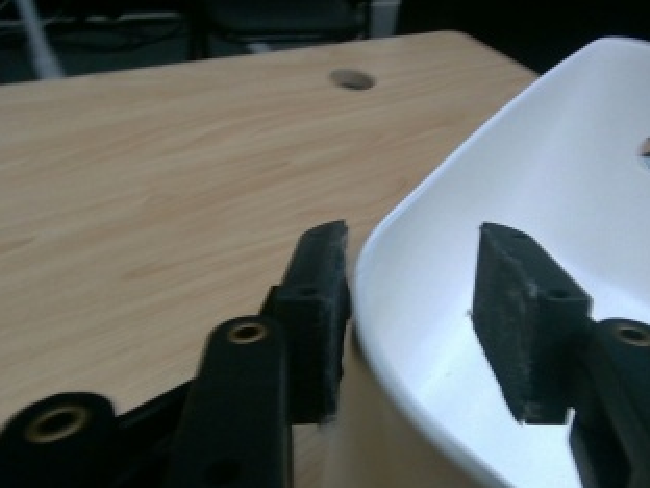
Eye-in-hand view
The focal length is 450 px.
Query: Estimate how far from the lens the point at [169, 165] is. I need it in inches. Just the number.
Result: 13.7
Query: How far away does the point at [109, 290] sit from the point where this was shot? I need it in inches. Just the number.
Result: 10.3
Query: I'd like to know which is nearer the camera: the point at [159, 276] or the point at [434, 355].
Result: point at [434, 355]
Query: Please give distance of the point at [434, 355] from the point at [178, 382]. I need it in inches. Just the number.
Result: 5.0
Query: Estimate the camera's range to the point at [178, 382]. I need it in inches. Just the number.
Result: 8.9
Query: Can you tell how far the point at [96, 330] is from the camera? I need it in inches. Just the number.
Result: 9.6
Query: Compute the norm of the vector from the point at [109, 290] to the point at [159, 276]. I need it in inches. Just the number.
Result: 1.0
Query: What's the distance to the point at [559, 163] from the camera position? I need it in inches. Just the number.
Result: 9.7
